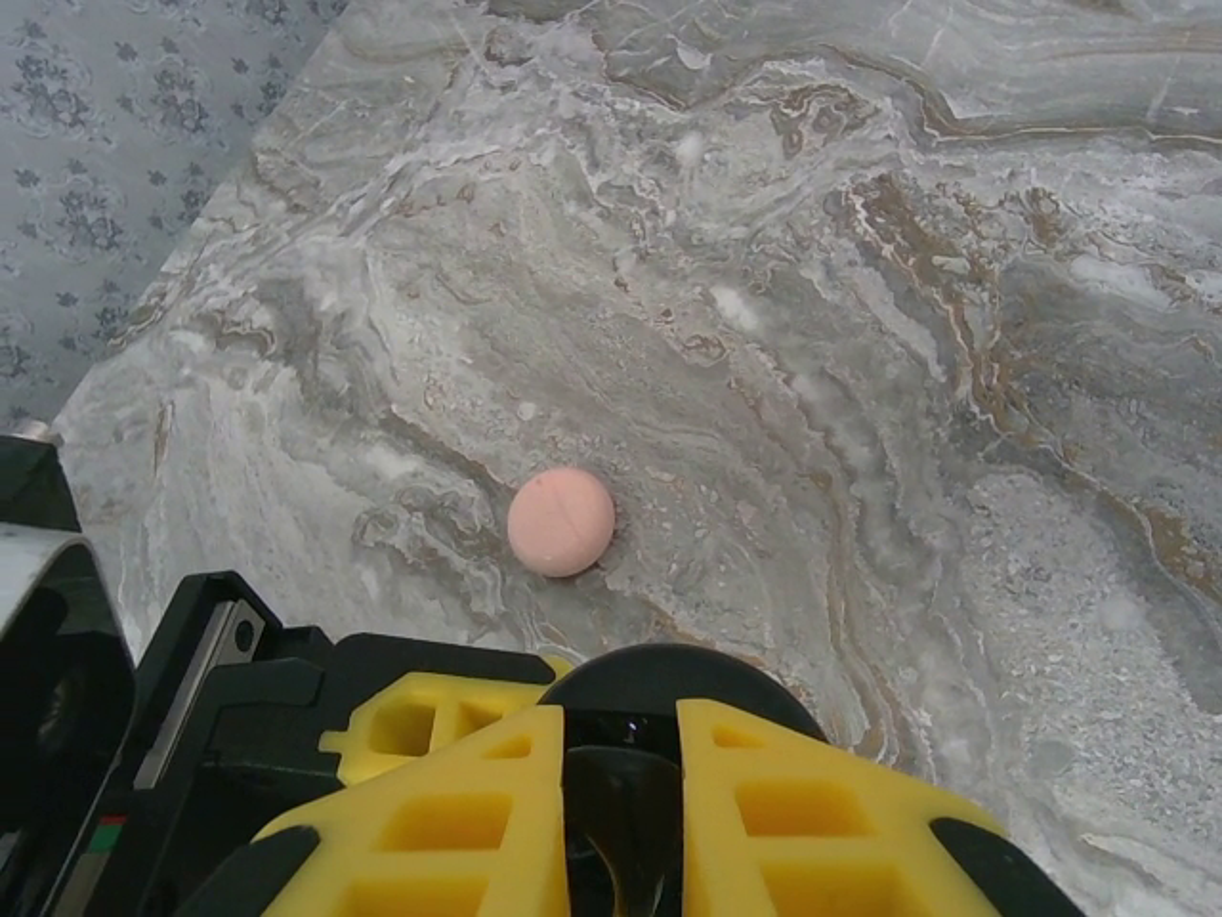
Question: Provide the 3D position vector of the pink disc in the camera's frame, axes x right, y down, z forward, in cm.
Answer: -2.2, 2.7, 32.4

